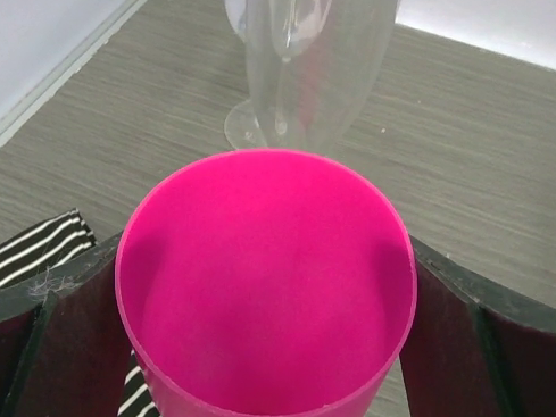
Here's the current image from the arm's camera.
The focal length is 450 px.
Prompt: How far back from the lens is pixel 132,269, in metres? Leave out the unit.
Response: 0.124

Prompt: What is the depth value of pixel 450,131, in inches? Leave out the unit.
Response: 15.2

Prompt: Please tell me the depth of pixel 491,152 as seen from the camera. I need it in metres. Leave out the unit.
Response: 0.377

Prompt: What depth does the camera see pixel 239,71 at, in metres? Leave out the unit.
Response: 0.405

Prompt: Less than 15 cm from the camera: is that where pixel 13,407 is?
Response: Yes

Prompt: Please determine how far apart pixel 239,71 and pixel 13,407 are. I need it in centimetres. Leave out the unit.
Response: 36.9

